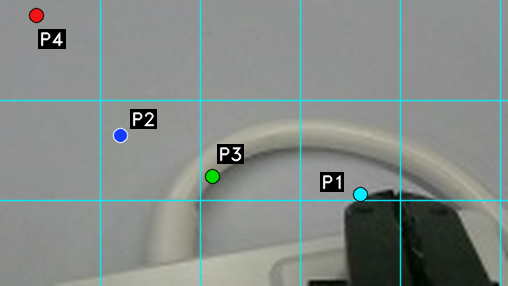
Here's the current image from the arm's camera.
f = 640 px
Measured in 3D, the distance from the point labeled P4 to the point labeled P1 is 4.3 inches.
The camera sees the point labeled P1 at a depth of 5.8 inches.
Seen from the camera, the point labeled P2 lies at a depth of 6.6 inches.
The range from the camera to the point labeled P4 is 7.7 inches.
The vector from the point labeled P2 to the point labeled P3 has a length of 1.3 inches.
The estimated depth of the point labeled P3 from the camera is 5.8 inches.
